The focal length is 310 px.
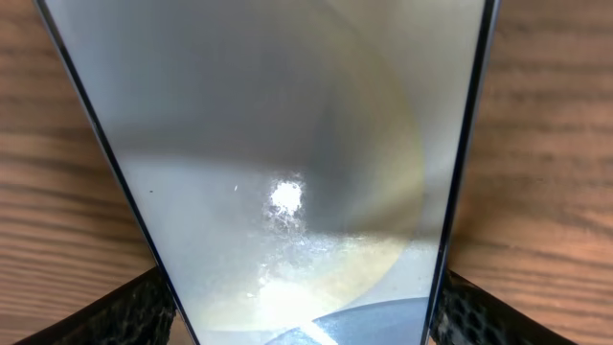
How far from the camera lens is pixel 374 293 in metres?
0.091

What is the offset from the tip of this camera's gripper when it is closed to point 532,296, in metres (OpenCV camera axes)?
(0.073, 0.006, 0.003)

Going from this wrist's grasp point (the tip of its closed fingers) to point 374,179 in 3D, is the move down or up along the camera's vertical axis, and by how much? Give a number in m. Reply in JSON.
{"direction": "up", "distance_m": 0.032}

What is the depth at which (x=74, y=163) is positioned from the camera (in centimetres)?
7.6

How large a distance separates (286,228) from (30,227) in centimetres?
7.4

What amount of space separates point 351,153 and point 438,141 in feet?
0.064

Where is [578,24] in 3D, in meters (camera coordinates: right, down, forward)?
(0.051, -0.028, 0.058)

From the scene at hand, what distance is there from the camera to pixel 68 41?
0.199ft

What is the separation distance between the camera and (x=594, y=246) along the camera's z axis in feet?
0.283

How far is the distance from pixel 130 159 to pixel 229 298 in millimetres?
50

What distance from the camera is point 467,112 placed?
0.066 m

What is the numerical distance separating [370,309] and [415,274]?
18 millimetres

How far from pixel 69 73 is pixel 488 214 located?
10.4cm

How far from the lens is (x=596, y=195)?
78 mm

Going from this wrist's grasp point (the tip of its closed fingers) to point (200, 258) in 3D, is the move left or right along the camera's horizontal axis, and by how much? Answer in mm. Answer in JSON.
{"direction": "left", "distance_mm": 29}

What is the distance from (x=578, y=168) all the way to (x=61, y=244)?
0.140 meters

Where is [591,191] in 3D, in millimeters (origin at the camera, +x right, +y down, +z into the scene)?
(71, 4, 77)

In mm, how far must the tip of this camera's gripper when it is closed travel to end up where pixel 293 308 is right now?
8

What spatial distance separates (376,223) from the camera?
0.260 ft

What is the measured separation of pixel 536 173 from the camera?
75 millimetres

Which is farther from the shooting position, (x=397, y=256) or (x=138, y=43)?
(x=397, y=256)

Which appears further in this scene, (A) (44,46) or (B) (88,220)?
(B) (88,220)

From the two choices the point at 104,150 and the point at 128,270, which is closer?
the point at 104,150

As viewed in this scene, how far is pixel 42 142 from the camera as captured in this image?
0.073 m

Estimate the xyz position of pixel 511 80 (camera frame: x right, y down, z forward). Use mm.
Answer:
(42, -19, 64)
